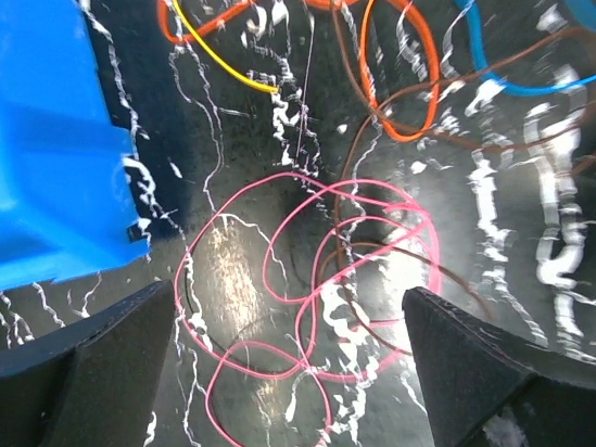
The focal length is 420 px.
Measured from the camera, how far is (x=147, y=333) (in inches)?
4.70

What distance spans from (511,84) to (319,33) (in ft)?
0.361

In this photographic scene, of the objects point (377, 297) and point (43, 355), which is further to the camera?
point (377, 297)

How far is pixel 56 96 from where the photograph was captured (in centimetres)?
20.1

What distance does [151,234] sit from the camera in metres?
0.263

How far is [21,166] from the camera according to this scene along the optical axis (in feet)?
0.515

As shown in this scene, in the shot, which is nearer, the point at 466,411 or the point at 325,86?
the point at 466,411

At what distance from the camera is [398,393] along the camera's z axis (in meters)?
0.262

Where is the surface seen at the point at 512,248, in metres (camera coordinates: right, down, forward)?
(0.125, 0.015, 0.245)

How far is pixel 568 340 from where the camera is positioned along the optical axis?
24.9cm

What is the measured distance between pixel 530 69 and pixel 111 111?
0.241m

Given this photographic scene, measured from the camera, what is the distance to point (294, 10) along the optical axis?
9.45 inches

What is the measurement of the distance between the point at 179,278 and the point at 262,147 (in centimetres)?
9.7

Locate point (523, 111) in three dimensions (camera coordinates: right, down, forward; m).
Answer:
(0.125, -0.062, 0.236)

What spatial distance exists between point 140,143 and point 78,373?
19.9cm

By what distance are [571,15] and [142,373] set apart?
0.268 m

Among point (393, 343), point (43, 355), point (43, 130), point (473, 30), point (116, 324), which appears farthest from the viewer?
point (393, 343)

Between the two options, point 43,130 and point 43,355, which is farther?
point 43,130

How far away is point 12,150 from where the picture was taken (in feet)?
0.506

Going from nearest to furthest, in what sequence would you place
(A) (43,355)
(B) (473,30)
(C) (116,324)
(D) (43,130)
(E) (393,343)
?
(A) (43,355) → (C) (116,324) → (D) (43,130) → (B) (473,30) → (E) (393,343)

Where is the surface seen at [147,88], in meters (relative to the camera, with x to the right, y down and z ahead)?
(-0.089, -0.080, 0.252)

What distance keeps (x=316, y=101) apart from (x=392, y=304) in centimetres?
12.8

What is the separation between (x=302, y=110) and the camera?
24.6 centimetres
